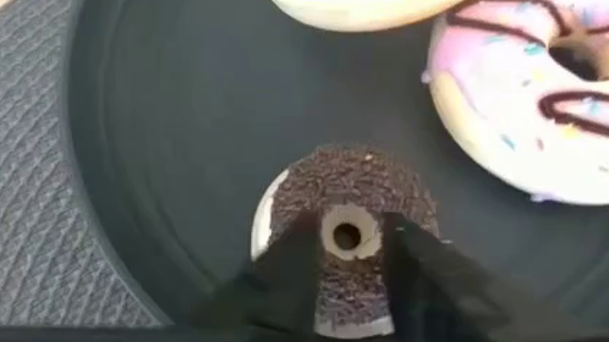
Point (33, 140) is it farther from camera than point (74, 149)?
Yes
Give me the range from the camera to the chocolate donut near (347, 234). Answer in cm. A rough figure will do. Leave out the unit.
11
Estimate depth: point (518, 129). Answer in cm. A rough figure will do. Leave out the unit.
12
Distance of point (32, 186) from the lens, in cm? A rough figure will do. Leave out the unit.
15
